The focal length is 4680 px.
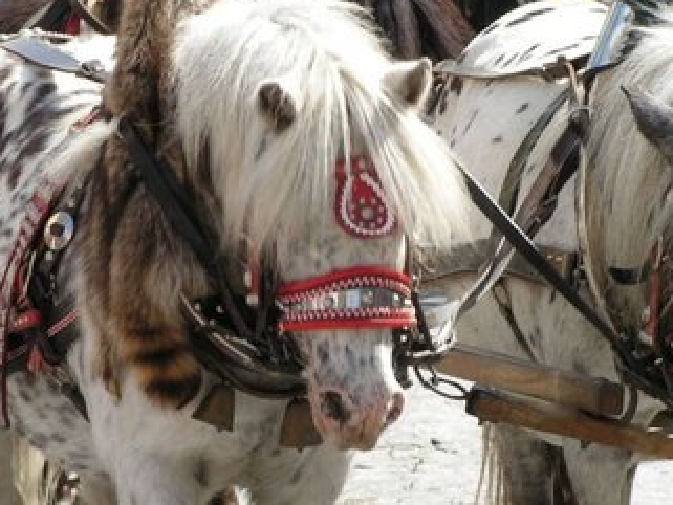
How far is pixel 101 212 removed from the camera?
853cm

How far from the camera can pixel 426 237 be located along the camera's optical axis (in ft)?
26.2

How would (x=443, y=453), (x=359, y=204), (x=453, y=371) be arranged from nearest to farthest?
1. (x=359, y=204)
2. (x=453, y=371)
3. (x=443, y=453)

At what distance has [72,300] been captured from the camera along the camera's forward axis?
349 inches

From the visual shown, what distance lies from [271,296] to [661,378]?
1.34m

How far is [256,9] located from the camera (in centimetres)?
823

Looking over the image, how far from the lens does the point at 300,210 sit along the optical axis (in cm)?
772

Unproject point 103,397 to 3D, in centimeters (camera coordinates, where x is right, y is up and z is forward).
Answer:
(-43, -27, 861)

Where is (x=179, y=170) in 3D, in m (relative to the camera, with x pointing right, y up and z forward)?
(-0.28, 0.14, 8.22)

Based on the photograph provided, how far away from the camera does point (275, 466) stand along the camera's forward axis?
866 centimetres

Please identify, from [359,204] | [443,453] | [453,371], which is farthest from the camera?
[443,453]

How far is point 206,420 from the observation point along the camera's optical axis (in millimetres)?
8288

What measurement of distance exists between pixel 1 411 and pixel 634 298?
1439mm

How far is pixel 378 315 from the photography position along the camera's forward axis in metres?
7.65

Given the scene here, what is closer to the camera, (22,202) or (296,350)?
(296,350)

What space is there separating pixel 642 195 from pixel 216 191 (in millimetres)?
1257

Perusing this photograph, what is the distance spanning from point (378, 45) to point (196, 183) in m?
0.49

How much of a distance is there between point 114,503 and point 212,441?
2.12m

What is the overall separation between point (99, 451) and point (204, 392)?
0.54 m

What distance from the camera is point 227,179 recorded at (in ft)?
26.1

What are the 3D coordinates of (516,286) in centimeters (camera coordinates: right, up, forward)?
(39, -7, 1010)

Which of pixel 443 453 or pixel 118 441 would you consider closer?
pixel 118 441

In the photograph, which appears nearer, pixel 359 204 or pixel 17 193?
pixel 359 204
